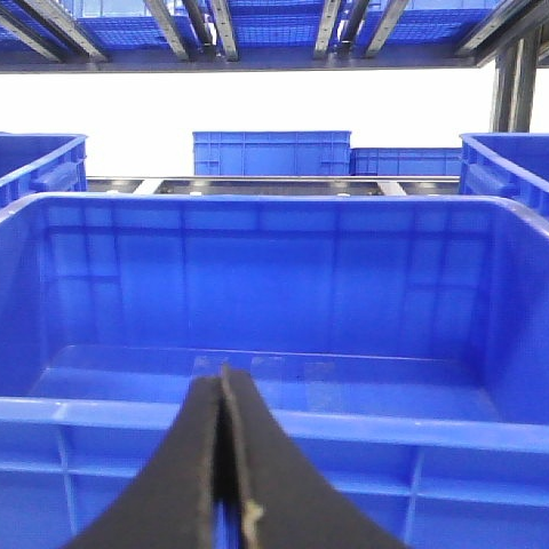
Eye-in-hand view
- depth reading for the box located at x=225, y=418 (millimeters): 95
